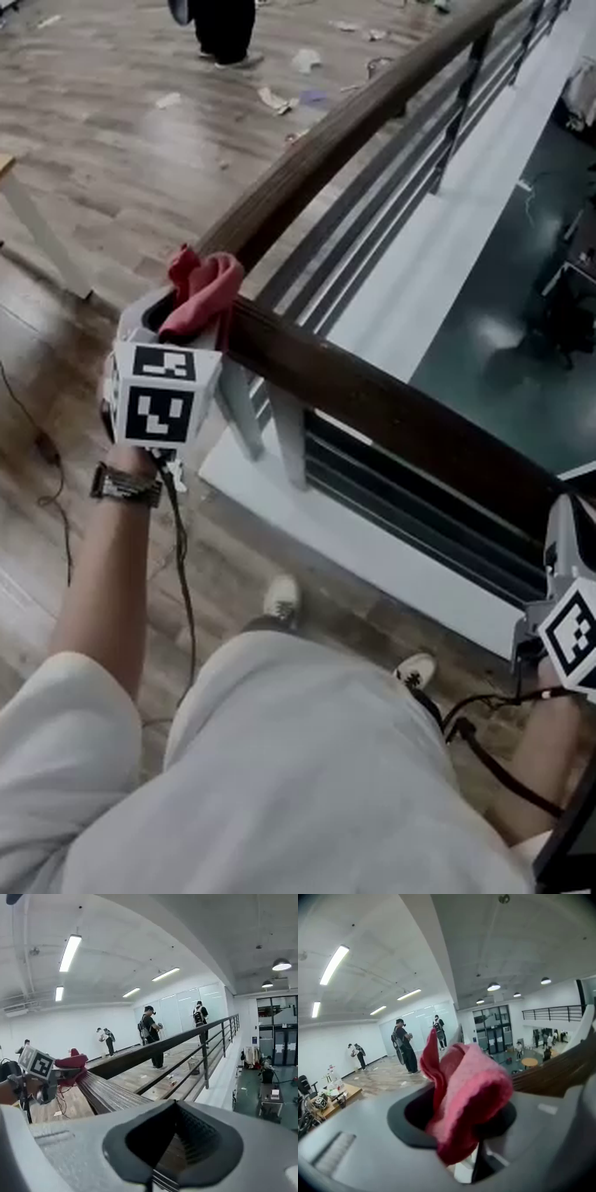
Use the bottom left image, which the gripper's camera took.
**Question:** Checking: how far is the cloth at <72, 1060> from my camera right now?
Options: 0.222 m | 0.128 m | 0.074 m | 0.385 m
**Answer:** 0.385 m

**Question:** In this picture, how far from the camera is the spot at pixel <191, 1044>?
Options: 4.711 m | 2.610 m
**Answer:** 4.711 m

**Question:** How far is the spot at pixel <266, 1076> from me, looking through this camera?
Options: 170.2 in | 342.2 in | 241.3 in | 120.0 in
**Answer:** 120.0 in

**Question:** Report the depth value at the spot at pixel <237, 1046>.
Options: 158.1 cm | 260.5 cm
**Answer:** 260.5 cm

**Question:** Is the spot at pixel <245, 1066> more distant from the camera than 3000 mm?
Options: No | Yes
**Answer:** Yes

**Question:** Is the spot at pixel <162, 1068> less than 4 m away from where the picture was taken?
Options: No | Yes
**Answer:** Yes

